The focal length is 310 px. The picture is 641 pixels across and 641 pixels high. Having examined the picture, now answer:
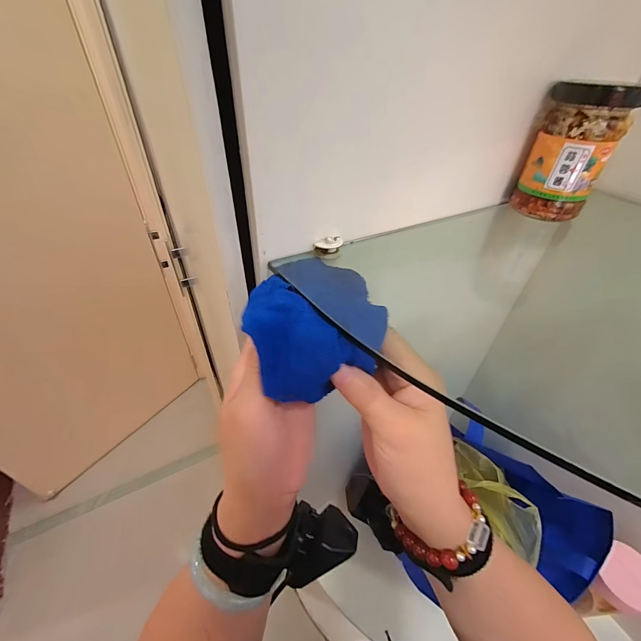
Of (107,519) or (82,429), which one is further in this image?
(82,429)

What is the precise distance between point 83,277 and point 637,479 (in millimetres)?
2048

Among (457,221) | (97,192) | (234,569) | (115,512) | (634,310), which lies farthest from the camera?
(97,192)

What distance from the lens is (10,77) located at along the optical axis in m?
1.33

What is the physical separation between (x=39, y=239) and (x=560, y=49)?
1807mm

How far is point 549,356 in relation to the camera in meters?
0.53

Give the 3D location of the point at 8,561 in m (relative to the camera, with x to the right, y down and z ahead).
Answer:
(-1.130, 0.871, 1.123)

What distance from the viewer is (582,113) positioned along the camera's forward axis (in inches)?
10.00

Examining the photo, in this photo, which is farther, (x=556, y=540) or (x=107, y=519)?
(x=107, y=519)

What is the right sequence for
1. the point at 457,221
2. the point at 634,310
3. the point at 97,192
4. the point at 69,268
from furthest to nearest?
the point at 97,192 → the point at 69,268 → the point at 634,310 → the point at 457,221

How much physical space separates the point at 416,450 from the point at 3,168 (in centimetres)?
183.5

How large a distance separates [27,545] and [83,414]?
0.53 metres

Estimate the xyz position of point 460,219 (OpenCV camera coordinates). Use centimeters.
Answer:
(16.4, -11.8, 36.5)

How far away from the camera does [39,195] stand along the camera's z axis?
1374mm

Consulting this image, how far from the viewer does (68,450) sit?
57.32 inches

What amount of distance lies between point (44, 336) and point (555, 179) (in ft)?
5.89

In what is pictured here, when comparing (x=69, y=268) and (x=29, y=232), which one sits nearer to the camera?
(x=29, y=232)

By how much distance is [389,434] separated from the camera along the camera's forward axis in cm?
18.0

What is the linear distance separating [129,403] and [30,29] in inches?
72.47

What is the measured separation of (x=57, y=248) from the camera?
1.45 meters

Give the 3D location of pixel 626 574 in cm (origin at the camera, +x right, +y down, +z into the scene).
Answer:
(44.3, 36.8, 44.9)

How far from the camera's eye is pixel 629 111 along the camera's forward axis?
251 mm

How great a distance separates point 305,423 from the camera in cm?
22.8
